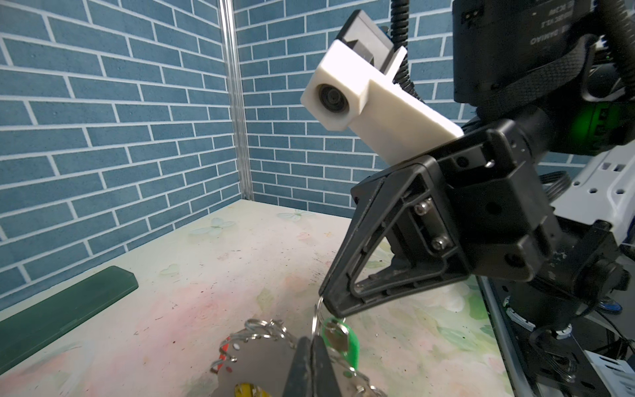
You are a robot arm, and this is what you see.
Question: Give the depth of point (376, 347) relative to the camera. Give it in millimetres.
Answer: 298 millimetres, roughly.

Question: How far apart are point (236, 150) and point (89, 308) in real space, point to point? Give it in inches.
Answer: Close to 23.6 inches.

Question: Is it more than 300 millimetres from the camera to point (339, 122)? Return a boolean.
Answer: false

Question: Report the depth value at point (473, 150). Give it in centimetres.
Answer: Point (473, 150) sits about 9.9 centimetres away.

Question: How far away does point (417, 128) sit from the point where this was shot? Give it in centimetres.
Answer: 11.7 centimetres, roughly.

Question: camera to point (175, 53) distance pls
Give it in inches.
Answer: Roughly 22.5 inches.

